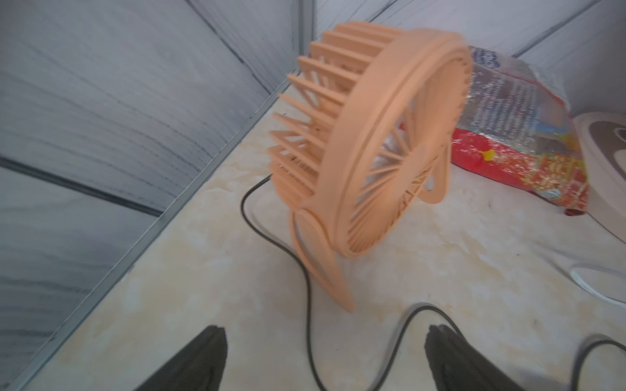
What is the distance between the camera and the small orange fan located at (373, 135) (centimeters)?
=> 8 centimeters
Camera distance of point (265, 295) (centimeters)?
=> 17 centimeters
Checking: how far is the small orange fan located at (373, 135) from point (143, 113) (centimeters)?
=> 21 centimeters
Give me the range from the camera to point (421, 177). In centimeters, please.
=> 15 centimeters
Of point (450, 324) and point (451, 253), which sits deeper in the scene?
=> Point (451, 253)
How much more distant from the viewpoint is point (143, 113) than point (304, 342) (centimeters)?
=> 4 centimeters
